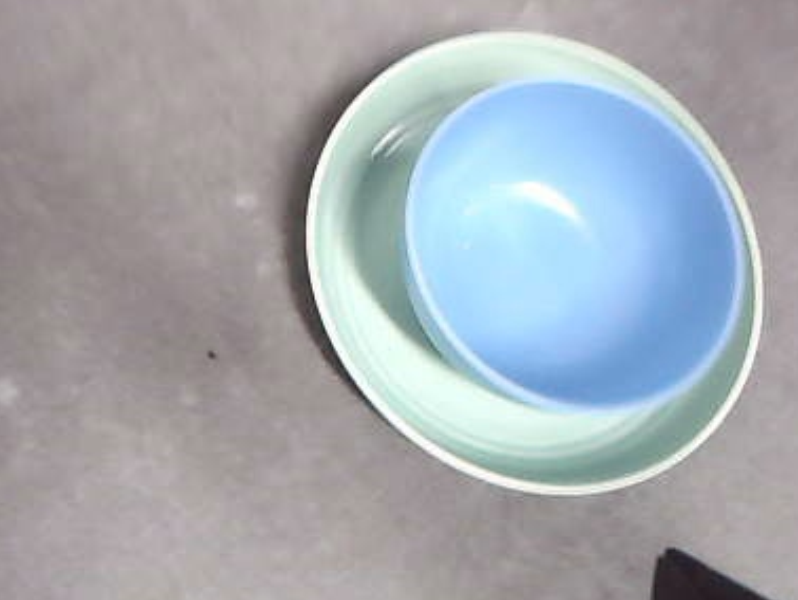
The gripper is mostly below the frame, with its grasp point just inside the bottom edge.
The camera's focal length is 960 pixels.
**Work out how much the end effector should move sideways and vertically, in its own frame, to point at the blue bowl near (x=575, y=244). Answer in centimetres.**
It's 12 centimetres right and 3 centimetres down in the gripper's frame.

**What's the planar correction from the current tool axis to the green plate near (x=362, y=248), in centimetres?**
Move 2 centimetres right and 3 centimetres down.

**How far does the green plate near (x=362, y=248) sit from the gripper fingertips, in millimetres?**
Approximately 292 millimetres.

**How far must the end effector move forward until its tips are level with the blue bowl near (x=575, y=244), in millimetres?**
That'd be 311 millimetres.

